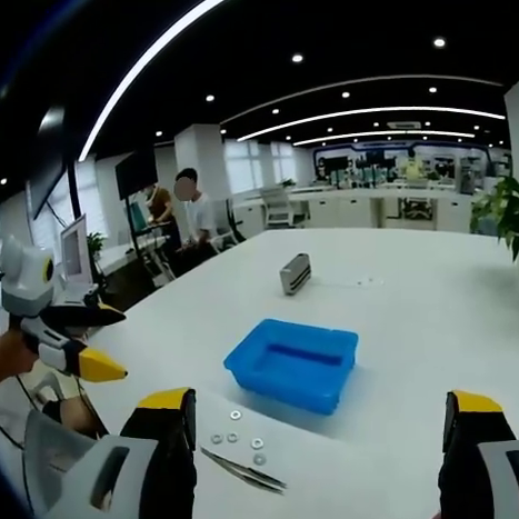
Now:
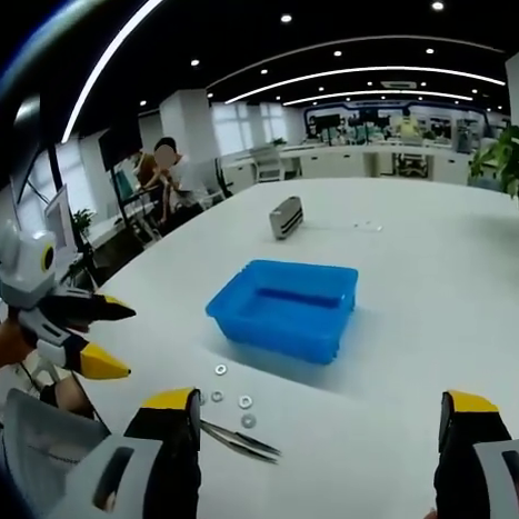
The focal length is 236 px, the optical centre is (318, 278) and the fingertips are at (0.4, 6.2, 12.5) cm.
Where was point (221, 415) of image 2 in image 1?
[236, 453]
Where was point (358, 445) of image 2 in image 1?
[353, 481]
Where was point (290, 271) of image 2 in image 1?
[298, 332]
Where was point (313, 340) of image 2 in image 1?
[317, 395]
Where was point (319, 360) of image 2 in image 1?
[321, 411]
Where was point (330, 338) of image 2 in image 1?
[332, 393]
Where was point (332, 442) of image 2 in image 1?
[331, 479]
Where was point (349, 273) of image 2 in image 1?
[350, 337]
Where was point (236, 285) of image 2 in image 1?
[250, 341]
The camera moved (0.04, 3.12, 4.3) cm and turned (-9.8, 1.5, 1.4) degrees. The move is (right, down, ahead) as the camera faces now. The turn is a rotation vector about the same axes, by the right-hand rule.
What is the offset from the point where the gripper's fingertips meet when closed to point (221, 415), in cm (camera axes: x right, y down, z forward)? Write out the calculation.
In image 1: (236, 453)
Lens distortion: too large to triangulate
Depth ~ 20.1 cm
Right of the camera ~ -10.1 cm
Down from the camera ~ 14.3 cm
Offset = (right, down, depth) - fingertips = (-10.1, 14.3, 20.1) - (0.4, 6.2, 12.5) = (-10.5, 8.1, 7.6) cm
Between the fingers? no
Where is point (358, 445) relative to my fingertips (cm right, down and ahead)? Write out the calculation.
In image 1: (353, 481)
Lens distortion: too large to triangulate
Depth ~ 16.8 cm
Right of the camera ~ 3.5 cm
Down from the camera ~ 14.6 cm
Offset = (right, down, depth) - fingertips = (3.5, 14.6, 16.8) - (0.4, 6.2, 12.5) = (3.1, 8.4, 4.3) cm
Between the fingers? no
